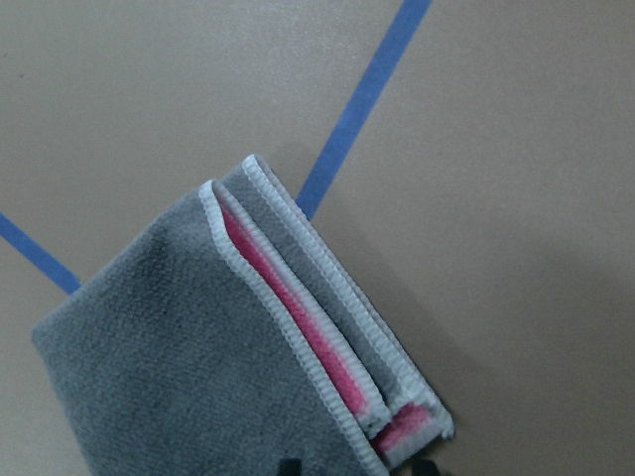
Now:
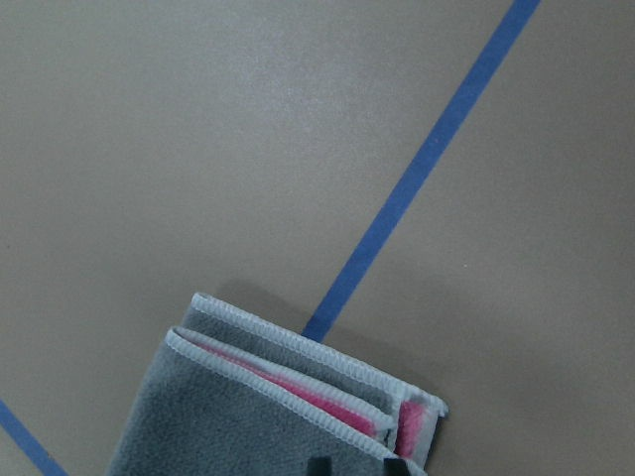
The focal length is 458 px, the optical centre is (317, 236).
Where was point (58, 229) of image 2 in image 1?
[71, 45]
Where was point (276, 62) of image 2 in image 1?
out of view
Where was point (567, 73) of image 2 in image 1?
out of view
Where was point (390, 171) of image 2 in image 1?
out of view
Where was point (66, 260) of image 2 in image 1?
[83, 75]
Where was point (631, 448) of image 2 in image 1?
out of view
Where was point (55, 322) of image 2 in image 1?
[76, 143]
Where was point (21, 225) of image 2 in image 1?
[32, 51]
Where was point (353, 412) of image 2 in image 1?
moved
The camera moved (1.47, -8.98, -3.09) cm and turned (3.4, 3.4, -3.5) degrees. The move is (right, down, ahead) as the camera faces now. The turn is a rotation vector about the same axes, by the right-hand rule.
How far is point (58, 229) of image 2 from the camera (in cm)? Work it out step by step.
Same point in image 1: (71, 45)
Lens distortion: small
Corrected for the turn = (71, 45) rotated by (-3.4, -3.4, 3.5) degrees = (53, 55)
Shift in y = 55 - 229 = -174 px
Pixels from centre = 55 - 236 = -181 px
Depth = (focal length * move down - pixels from centre * move ahead) / shift = (458 * (-8.98) - (-181) * (-3.09)) / (-174) = (-4112.84 - 559.29) / (-174) = -4672.13 / (-174) = 26.9 cm
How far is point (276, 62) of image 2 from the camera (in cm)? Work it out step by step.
Same point in image 1: out of view, so can't triangulate
Depth by eye: about 24.0 cm
